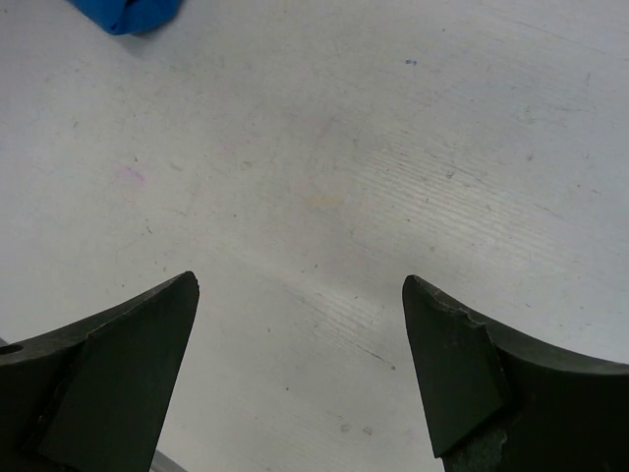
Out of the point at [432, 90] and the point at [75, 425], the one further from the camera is the point at [432, 90].
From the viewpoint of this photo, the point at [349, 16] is 25.8 cm away.
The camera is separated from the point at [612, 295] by 22.3 cm.
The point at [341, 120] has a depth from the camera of 26.1 cm.
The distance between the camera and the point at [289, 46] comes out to 27.0 cm.
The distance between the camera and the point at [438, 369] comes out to 10.8 cm.
